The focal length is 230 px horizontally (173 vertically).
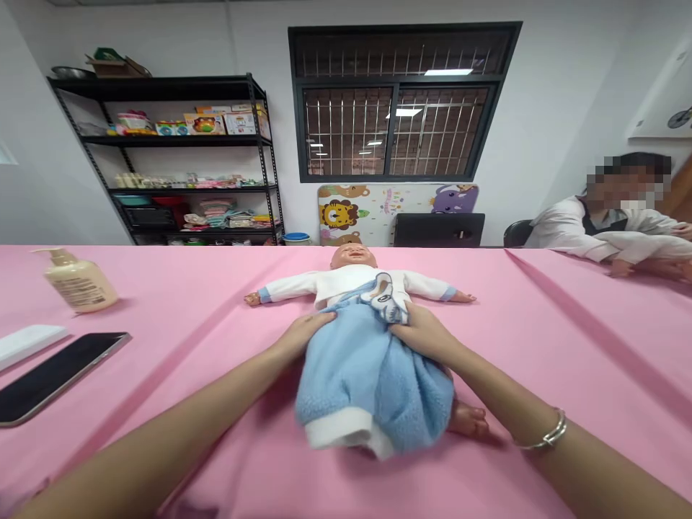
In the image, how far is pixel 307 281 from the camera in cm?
48.2

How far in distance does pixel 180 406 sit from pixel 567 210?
1.417 m

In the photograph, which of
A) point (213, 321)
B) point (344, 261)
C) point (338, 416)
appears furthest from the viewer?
point (344, 261)

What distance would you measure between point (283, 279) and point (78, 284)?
1.303ft

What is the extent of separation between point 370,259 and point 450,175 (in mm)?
2368

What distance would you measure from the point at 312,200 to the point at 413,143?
137.5 centimetres

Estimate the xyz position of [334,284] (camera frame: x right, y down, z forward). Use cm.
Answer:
(-2.4, 6.6, 46.5)

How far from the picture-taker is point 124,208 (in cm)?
217.6

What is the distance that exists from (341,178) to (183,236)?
6.325 feet

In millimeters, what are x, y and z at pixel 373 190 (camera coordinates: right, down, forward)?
(270, -913, 2289)

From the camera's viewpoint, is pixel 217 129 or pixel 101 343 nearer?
pixel 101 343

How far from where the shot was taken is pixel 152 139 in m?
1.852

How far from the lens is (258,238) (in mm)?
2321

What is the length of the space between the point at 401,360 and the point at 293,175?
2.283 meters

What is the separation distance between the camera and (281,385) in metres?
0.268

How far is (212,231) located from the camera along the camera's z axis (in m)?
2.312

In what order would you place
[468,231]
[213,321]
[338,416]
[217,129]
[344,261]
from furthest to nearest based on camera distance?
[468,231]
[217,129]
[344,261]
[213,321]
[338,416]

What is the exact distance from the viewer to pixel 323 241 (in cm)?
239.0

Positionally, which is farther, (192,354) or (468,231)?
(468,231)

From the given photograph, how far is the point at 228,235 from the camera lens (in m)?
2.354

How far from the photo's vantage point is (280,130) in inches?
77.57

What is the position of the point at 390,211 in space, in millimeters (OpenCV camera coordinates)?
(446, -647, 2376)

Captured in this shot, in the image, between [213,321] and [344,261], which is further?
[344,261]
